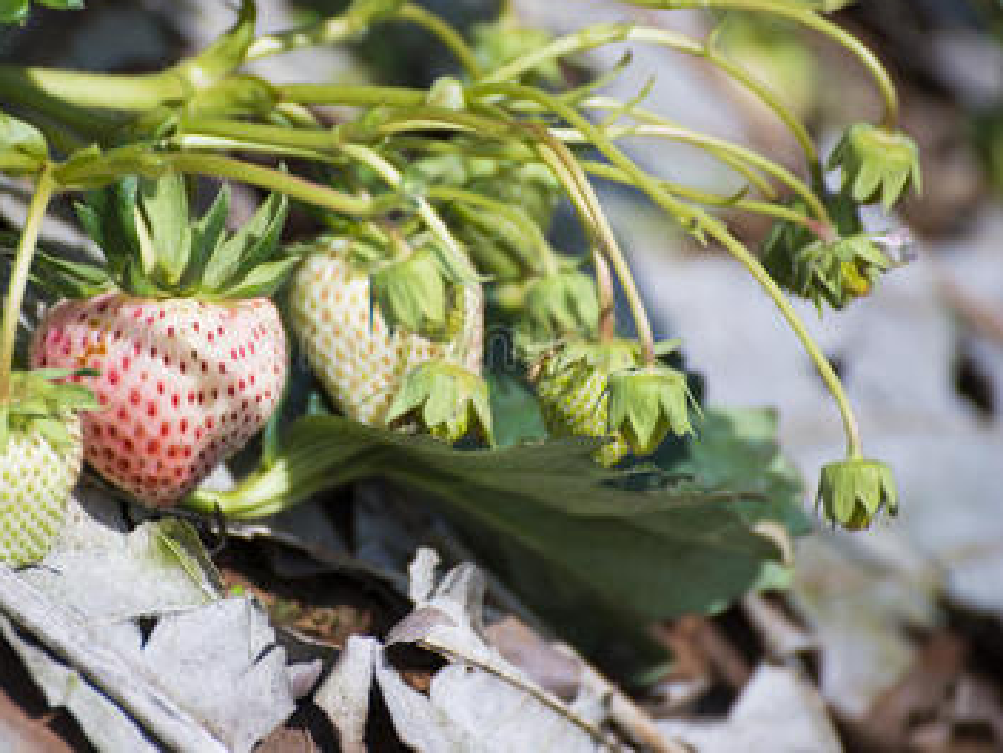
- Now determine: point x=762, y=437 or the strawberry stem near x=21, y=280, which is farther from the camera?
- Point x=762, y=437.
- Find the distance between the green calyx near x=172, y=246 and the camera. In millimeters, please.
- 279 mm.
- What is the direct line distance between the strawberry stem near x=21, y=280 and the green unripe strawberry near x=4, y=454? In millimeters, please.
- 20 mm.
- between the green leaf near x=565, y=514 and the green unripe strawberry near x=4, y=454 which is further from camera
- The green leaf.
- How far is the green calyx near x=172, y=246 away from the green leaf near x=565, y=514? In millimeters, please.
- 71 mm.
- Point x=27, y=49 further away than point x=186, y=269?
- Yep.
